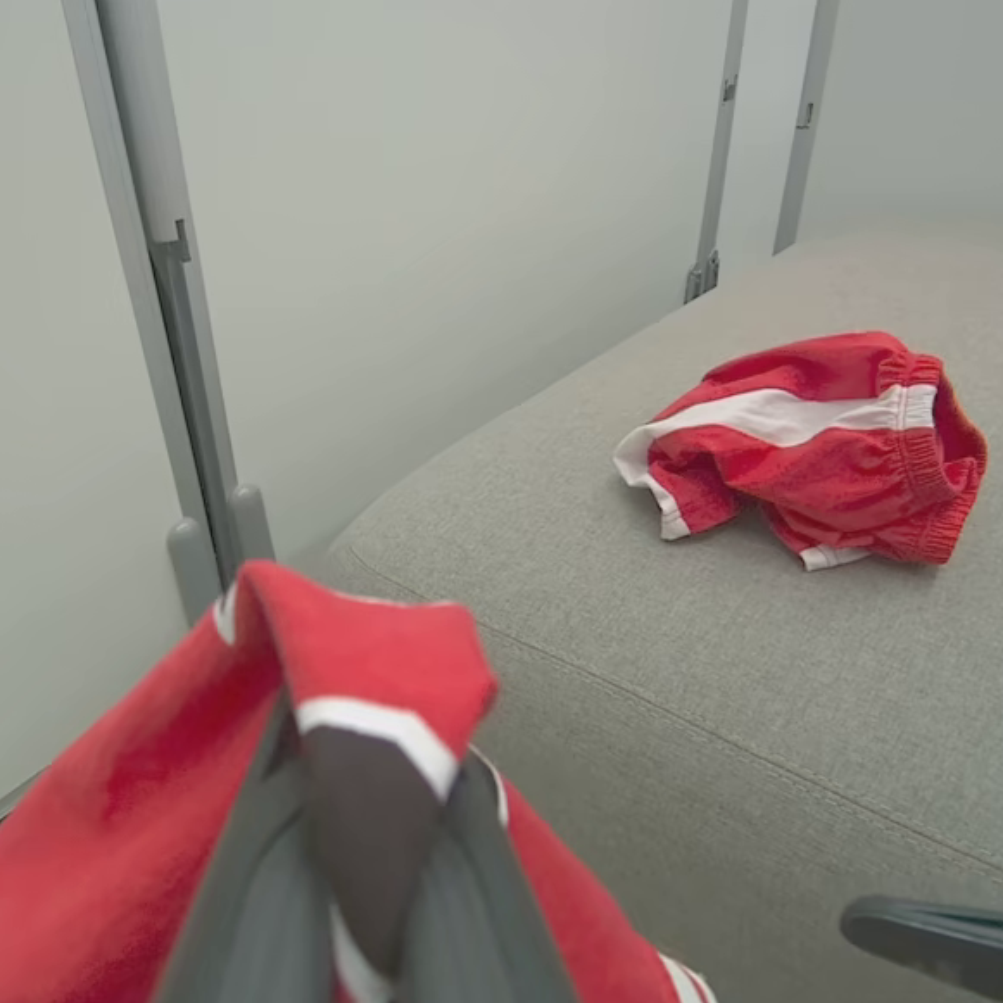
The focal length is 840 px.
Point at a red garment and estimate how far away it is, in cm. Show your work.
Pixel: (824, 428)
Endpoints: (796, 342), (805, 563)
Apparent size = √((805 − 796)² + (563 − 342)²) = 221 px
True size ≈ 12.3 cm
Distance from the camera = focal length × true size ÷ apparent size = 840 × 12.3 ÷ 221 = 46.8 cm
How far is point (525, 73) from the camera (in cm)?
94.5
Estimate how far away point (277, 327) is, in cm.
81.3
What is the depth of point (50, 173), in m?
0.602
